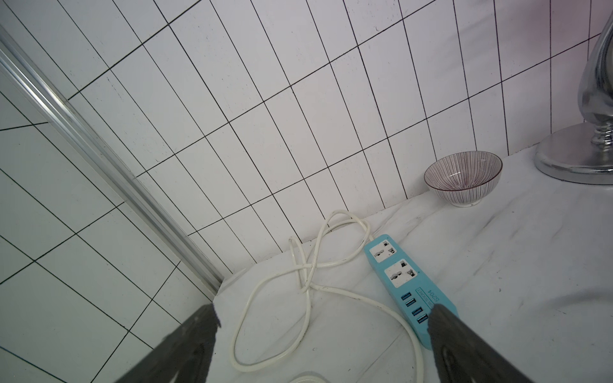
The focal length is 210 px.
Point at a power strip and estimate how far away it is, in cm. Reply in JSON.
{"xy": [413, 290], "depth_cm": 25.7}
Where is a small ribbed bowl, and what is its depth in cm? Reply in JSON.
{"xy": [463, 177], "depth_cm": 38.6}
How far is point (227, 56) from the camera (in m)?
0.36
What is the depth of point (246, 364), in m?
0.31
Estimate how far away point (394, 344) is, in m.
0.25
